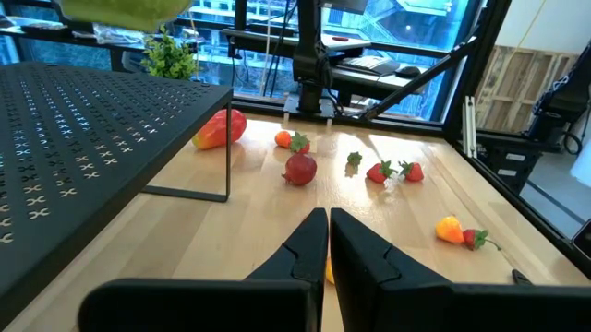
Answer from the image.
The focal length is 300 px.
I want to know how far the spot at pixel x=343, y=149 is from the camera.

About 61.6 centimetres.

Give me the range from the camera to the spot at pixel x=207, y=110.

About 26.2 centimetres.

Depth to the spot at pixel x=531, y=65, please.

About 299.8 centimetres.

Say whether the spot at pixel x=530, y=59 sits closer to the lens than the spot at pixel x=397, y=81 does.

No.

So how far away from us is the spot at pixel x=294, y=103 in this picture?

About 77.6 centimetres.

